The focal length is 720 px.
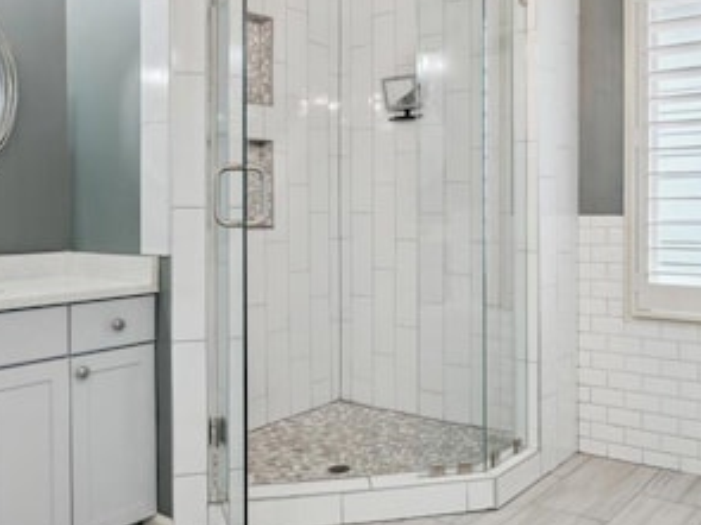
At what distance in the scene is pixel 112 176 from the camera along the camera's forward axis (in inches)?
112

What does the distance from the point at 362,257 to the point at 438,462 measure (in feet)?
4.54

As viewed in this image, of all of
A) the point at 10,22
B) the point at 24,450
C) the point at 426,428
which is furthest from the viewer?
the point at 426,428

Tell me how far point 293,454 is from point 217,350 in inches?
33.4

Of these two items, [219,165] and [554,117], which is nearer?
[219,165]

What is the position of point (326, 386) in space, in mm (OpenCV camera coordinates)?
(-110, 672, 4099)

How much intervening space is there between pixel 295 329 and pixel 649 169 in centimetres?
200

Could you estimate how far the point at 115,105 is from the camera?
2.80 meters

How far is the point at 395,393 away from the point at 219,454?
1.36m

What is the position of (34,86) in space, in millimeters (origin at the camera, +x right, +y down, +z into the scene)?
(-1210, -693, 2951)

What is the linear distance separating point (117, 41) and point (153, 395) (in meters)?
1.31

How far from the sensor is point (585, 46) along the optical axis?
323cm

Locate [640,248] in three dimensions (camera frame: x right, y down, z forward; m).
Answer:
(1.30, -0.06, 3.10)

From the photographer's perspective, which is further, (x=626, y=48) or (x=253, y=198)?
(x=253, y=198)

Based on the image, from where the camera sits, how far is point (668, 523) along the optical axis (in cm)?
261

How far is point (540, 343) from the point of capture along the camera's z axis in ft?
10.2

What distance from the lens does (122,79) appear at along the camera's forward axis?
9.06 ft

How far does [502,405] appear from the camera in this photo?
302 cm

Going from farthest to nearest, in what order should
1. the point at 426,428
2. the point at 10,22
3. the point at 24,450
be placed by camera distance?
the point at 426,428, the point at 10,22, the point at 24,450

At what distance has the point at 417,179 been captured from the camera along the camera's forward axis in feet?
11.7

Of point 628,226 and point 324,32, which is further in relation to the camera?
point 324,32

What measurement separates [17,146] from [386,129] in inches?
68.1

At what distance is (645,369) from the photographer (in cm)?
315
